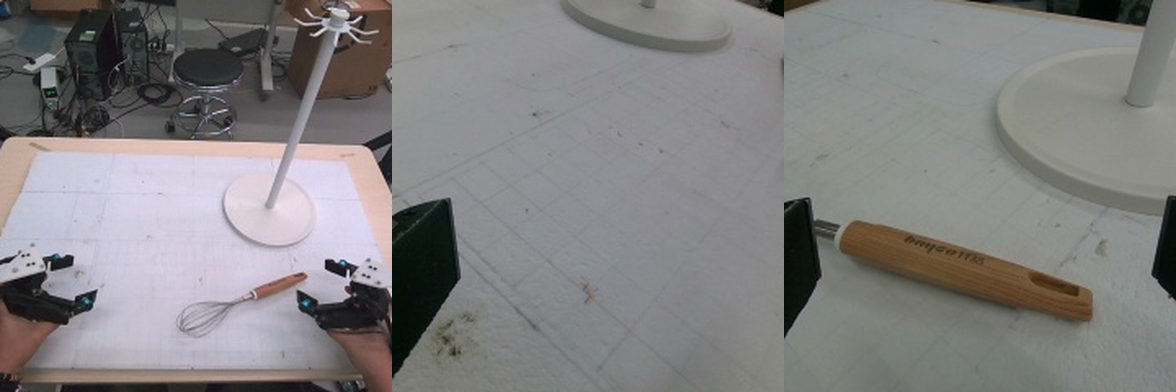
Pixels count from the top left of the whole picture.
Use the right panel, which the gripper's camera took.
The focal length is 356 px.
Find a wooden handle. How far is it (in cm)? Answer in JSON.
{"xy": [965, 267], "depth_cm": 15.5}
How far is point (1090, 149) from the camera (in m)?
0.218
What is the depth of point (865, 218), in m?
0.211
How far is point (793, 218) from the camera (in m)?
0.079
